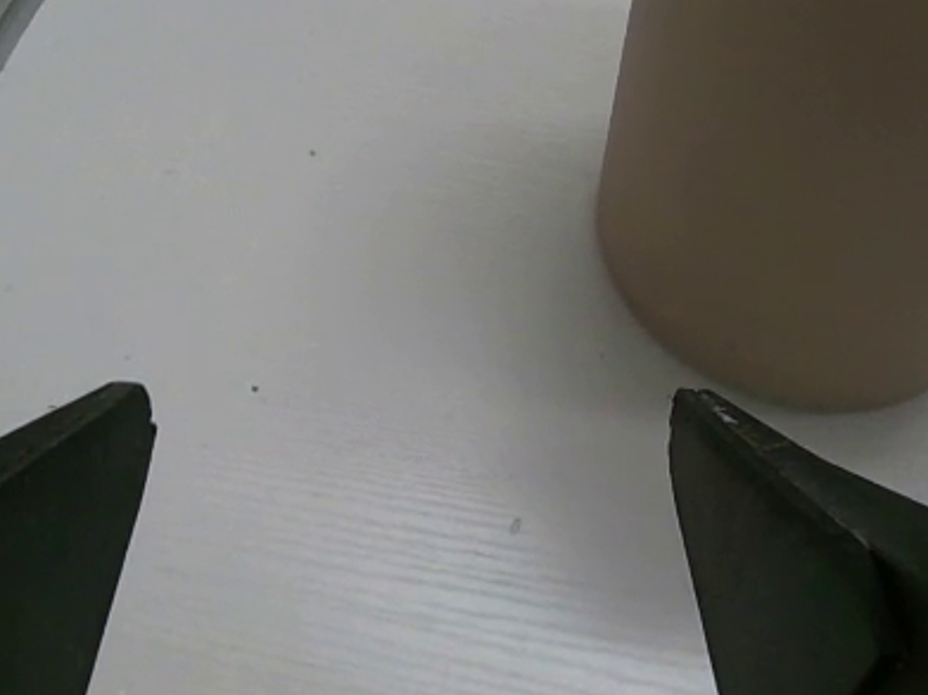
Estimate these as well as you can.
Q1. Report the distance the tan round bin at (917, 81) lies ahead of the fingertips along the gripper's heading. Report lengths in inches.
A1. 3.3 inches.

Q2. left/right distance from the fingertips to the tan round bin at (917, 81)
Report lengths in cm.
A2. Roughly 10.9 centimeters to the right.

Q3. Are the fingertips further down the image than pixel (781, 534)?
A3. No.

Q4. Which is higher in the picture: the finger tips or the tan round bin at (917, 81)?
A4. In the picture, the tan round bin at (917, 81) appears higher than the finger tips.

